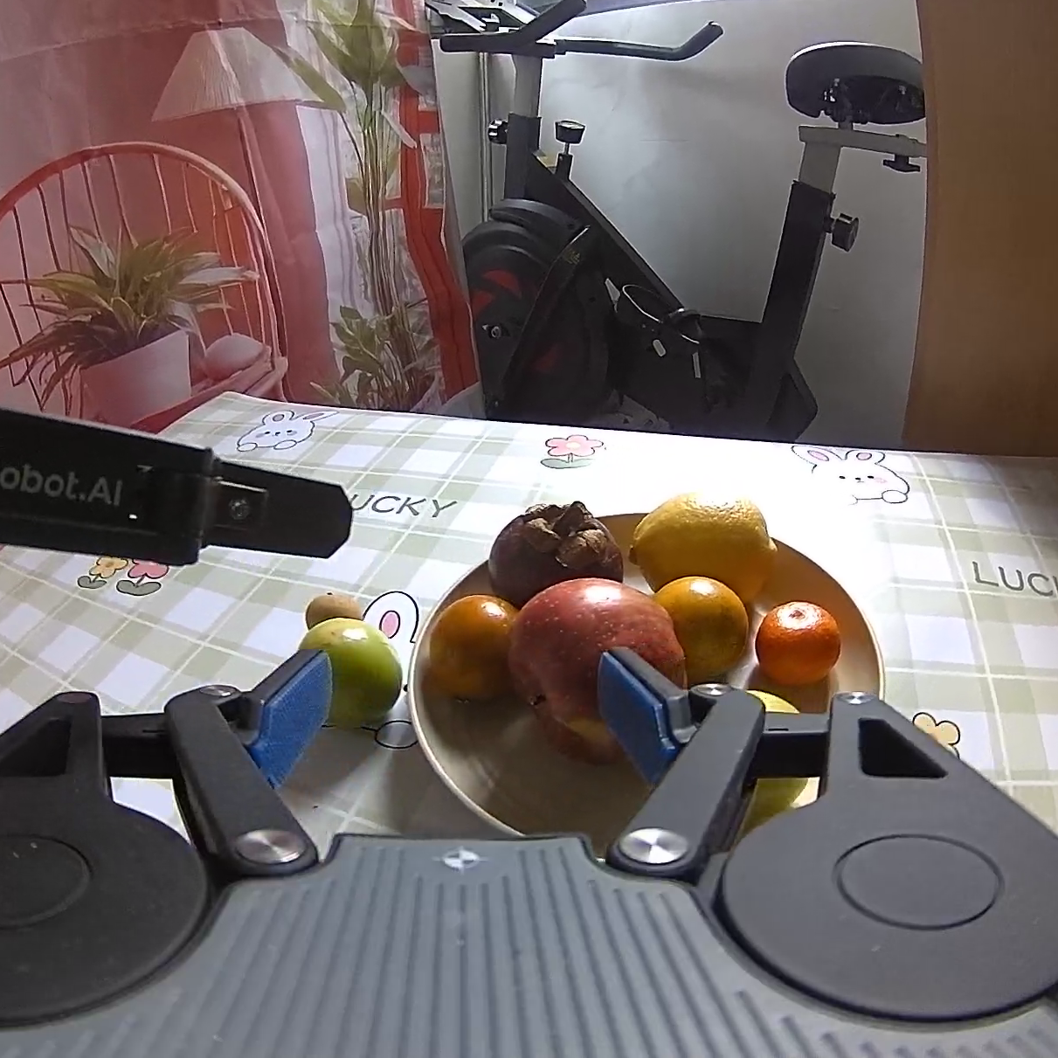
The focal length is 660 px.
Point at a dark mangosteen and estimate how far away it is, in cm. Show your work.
Position in the image: (552, 548)
Opposite edges: (487, 567), (610, 534)
Span in pixels = sqrt((610 - 487)^2 + (567 - 534)^2) = 127 px
True span ≈ 5.7 cm
Distance = focal length * true span / span in pixels = 660 * 5.7 / 127 = 29.6 cm
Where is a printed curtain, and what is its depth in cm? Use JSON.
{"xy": [72, 185], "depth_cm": 57.4}
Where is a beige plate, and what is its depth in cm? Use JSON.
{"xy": [846, 599], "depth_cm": 25.0}
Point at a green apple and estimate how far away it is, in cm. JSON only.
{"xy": [356, 668], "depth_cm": 25.2}
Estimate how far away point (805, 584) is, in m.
0.27
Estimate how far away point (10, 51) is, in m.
0.46
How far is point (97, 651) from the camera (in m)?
0.33
